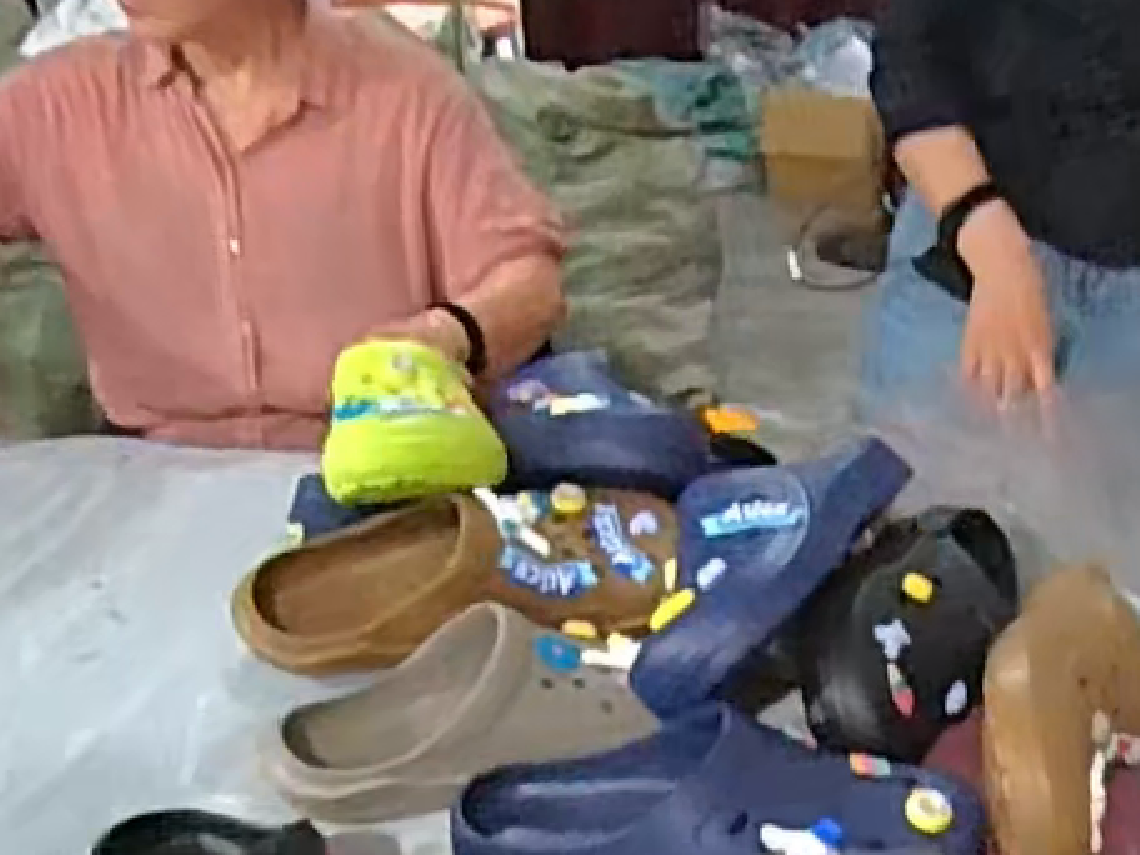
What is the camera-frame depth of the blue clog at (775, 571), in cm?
88.1
